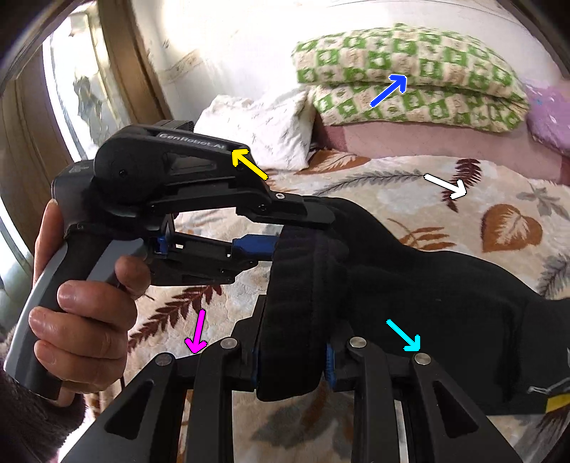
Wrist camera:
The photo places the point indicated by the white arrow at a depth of twenty-eight centimetres.
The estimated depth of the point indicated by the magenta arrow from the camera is twenty centimetres.
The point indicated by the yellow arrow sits nine centimetres from the camera.
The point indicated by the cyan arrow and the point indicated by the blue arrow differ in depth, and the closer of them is the point indicated by the cyan arrow.
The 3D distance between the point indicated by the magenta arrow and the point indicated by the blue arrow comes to fifty-one centimetres.
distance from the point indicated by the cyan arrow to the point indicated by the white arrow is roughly thirty centimetres
